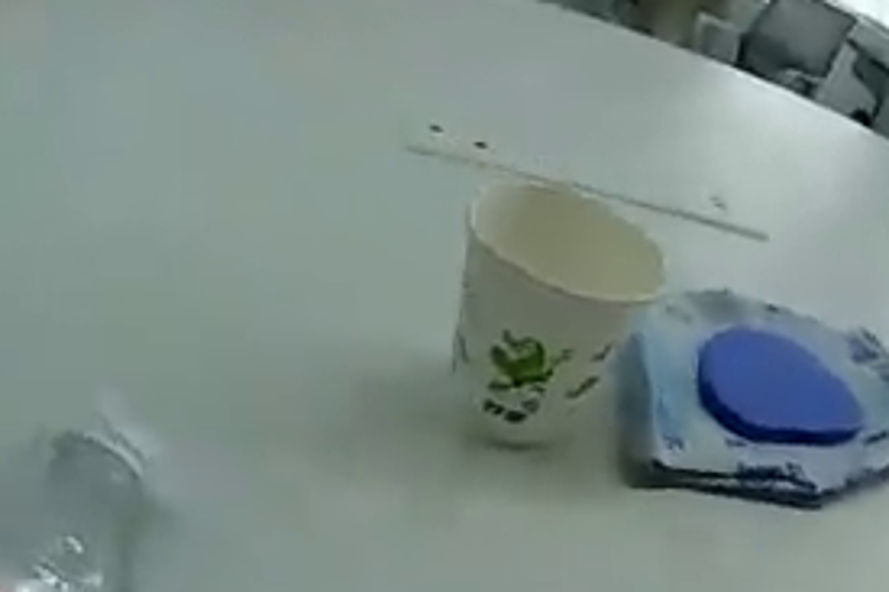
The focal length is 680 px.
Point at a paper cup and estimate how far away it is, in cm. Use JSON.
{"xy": [535, 367], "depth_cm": 23.4}
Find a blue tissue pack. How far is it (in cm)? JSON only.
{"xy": [674, 441], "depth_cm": 28.3}
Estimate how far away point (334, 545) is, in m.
0.209
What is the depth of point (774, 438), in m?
0.310
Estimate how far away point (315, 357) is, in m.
0.266
